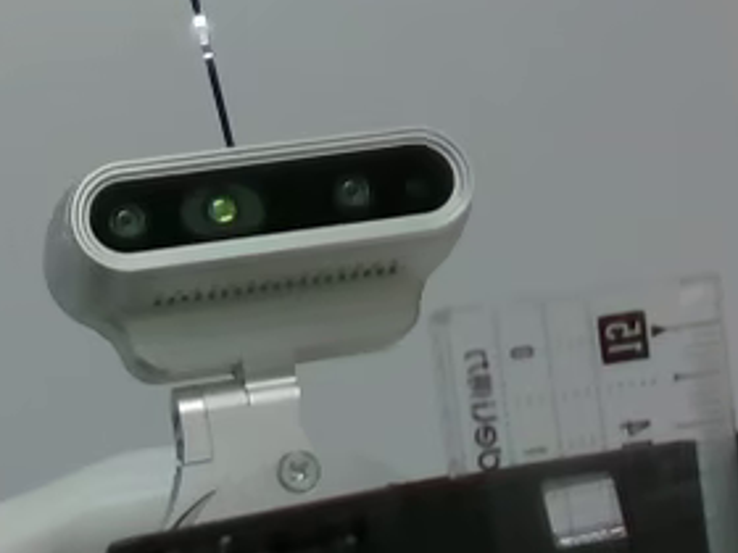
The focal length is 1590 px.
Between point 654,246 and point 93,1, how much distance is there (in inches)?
11.92

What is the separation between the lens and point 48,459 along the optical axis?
30.45 inches

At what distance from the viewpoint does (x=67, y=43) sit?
0.78m

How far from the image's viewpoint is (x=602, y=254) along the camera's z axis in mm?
803

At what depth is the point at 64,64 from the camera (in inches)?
30.53

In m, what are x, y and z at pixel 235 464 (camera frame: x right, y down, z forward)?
(-0.033, 0.047, 0.397)

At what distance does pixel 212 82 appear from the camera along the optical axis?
2.573 ft

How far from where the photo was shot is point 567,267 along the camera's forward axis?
0.80 meters

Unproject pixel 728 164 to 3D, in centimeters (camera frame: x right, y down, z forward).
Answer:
(17.7, -5.5, 80.9)

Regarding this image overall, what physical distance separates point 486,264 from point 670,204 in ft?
0.31

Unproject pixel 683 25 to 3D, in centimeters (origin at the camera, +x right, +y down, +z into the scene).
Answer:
(15.5, -12.5, 80.7)

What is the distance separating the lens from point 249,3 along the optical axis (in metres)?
0.79

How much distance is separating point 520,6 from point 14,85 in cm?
25.3

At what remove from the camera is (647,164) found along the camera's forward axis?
805 mm

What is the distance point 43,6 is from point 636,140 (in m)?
0.30

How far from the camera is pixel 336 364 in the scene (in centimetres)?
78.9

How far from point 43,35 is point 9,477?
8.61 inches
